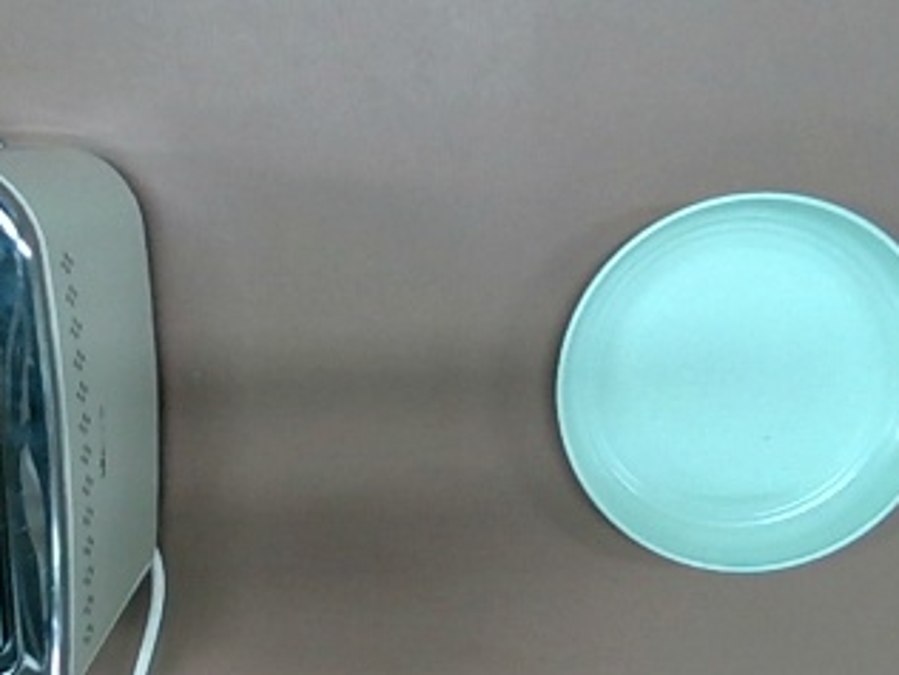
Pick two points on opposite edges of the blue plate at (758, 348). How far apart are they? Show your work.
True span ~ 19.9 cm
Opposite edges: (753, 195), (753, 571)
Span in the image = 571 - 195 = 376 px
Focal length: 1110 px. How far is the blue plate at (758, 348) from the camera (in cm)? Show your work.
Distance = focal length * true span / span in the image = 1110 * 19.9 / 376 = 58.7 cm
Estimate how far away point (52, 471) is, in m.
0.425
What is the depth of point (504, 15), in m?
0.557
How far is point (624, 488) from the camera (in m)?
0.588
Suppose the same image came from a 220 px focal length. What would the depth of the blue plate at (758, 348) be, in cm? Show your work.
Distance = focal length * true span / span in the image = 220 * 19.9 / 376 = 11.6 cm
